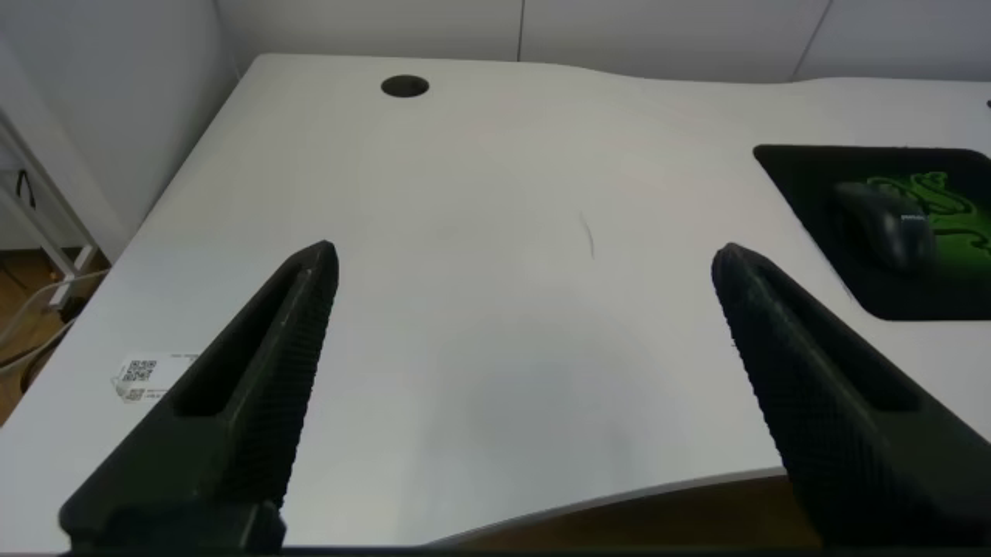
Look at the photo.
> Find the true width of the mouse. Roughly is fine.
approx. 5 cm
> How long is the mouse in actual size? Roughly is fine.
approx. 10 cm
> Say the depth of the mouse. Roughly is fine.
approx. 43 cm
